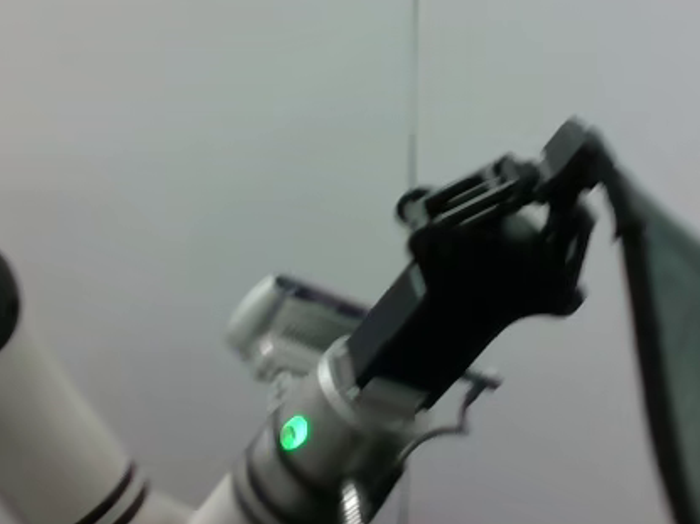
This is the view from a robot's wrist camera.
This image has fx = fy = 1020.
the point at (635, 513) distance to camera: 826 mm
the point at (410, 295) compared to the point at (154, 452), nearer: the point at (410, 295)
lens-to-point at (635, 51) distance: 859 mm
